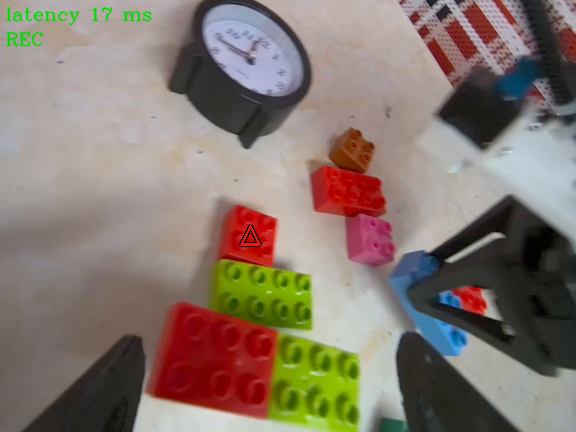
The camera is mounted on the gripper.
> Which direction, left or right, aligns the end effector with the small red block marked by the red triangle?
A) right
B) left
B
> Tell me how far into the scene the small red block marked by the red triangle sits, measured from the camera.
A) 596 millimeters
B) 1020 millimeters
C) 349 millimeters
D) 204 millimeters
D
